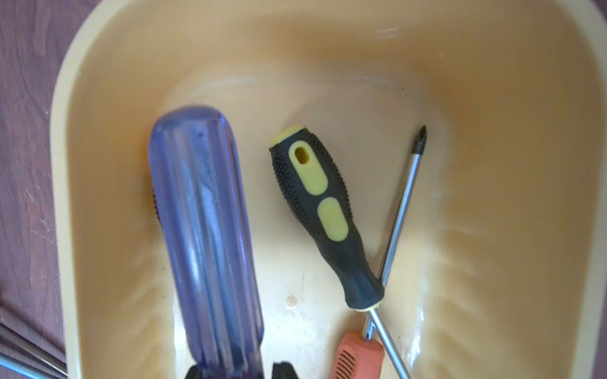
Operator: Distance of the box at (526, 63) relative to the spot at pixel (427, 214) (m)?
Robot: 0.071 metres
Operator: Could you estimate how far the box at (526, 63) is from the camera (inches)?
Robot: 4.5 inches
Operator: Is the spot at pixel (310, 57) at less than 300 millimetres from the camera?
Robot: yes
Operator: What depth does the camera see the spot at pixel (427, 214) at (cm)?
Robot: 16.5 centimetres
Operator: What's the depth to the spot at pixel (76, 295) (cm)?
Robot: 8.8 centimetres
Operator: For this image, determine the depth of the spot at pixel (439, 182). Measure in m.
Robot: 0.163 metres
